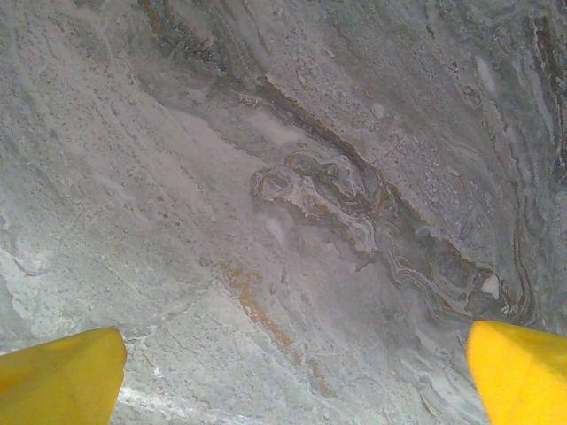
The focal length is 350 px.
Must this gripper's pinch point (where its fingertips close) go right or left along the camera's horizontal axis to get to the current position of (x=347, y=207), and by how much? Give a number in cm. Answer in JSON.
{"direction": "right", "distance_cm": 4.0}

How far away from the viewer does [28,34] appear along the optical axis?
17.6 cm

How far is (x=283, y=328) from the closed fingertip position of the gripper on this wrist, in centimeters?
14.0

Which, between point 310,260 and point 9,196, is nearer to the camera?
point 9,196

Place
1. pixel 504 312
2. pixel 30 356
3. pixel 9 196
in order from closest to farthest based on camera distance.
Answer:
pixel 30 356, pixel 9 196, pixel 504 312

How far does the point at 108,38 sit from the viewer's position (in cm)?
18.8

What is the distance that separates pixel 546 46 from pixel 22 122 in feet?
1.342

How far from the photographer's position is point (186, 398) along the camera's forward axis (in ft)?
0.673

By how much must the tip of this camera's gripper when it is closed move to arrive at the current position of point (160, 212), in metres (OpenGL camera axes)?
(-0.074, 0.035, -0.106)

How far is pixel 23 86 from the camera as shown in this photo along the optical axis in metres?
0.175

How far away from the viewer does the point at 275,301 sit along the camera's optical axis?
8.84 inches

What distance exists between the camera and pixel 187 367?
0.205 meters

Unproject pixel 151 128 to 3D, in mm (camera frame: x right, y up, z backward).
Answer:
(-77, 48, -197)

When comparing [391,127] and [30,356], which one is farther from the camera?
[391,127]

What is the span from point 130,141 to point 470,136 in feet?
0.834

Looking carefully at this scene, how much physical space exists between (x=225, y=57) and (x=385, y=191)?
142 millimetres

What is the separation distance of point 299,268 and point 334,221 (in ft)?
0.131

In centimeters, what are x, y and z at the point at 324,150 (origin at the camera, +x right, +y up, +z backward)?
(2.5, 4.2, -23.6)

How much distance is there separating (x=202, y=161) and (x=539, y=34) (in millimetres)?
323

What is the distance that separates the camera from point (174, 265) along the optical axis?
20.2 centimetres

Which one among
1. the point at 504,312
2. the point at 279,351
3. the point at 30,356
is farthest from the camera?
the point at 504,312

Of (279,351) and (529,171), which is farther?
(529,171)

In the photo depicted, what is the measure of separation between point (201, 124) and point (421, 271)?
0.191 m

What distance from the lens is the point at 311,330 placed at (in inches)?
9.19

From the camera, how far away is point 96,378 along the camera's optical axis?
3.20 inches

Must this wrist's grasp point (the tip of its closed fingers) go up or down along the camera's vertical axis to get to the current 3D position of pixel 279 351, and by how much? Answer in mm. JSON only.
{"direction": "down", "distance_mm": 55}

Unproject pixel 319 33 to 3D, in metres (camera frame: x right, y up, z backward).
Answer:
(0.021, 0.121, -0.233)
